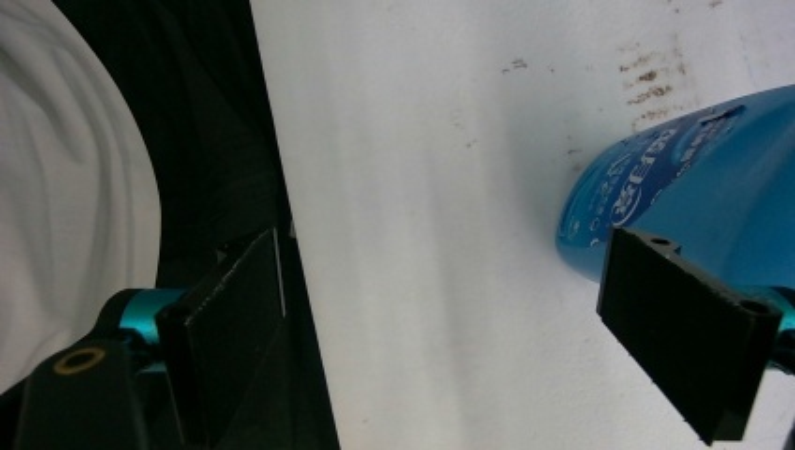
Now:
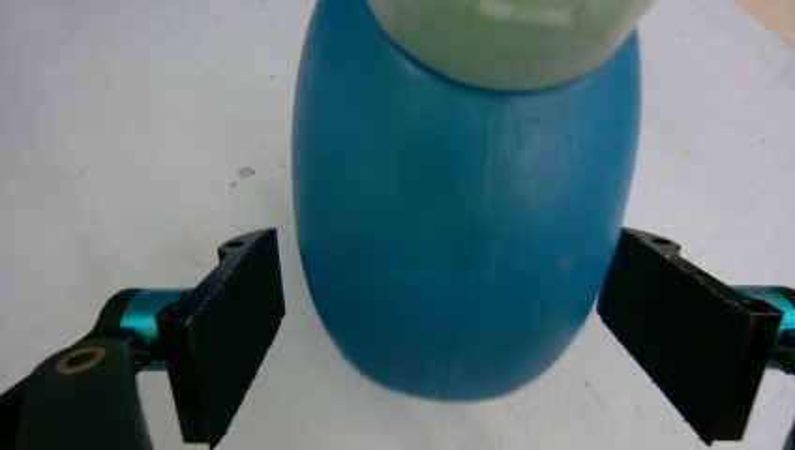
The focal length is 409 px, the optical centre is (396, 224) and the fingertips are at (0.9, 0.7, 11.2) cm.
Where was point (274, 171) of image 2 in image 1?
[543, 73]
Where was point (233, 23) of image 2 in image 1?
out of view
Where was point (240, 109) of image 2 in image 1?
[534, 1]
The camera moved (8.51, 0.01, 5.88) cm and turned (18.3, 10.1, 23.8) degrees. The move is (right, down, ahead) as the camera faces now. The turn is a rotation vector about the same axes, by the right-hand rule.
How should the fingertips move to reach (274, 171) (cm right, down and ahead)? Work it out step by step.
In image 1: (543, 73)
Lens distortion: small
With the camera's turn undone = (543, 73) rotated by (-18.3, -10.1, -23.8) degrees = (420, 183)
Shift in x = 420 − 274 = 146 px
Pixels from centre = 420 − 396 = 24 px
Depth = (focal length × move right − pixels from centre × move ahead) / shift = (409 × 8.51 − 24 × 5.88) / 146 = (3480.59 − 141.12) / 146 = 3339.47 / 146 = 22.9 cm
Right of the camera = (x − centre x) × depth / focal length = (274 − 396) × 22.9 / 409 = -6.8 cm
Down from the camera = (y − centre y) × depth / focal length = (171 − 224) × 22.9 / 409 = -3.0 cm
Offset = (right, down, depth) − fingertips = (-6.8, -3.0, 22.9) − (0.9, 0.7, 11.2) = (-7.7, -3.7, 11.7) cm
If I closed now, would that point be between the fingertips? no
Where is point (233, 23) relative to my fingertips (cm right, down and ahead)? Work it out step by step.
In image 1: out of view, so can't triangulate
Estimated depth ≈ 26.1 cm
Right of the camera ≈ -10.5 cm
Down from the camera ≈ -13.0 cm
Offset = (right, down, depth) − fingertips = (-10.5, -13.0, 26.1) − (0.9, 0.7, 11.2) = (-11.4, -13.7, 14.9) cm
If I closed now, would that point be between the fingertips? no
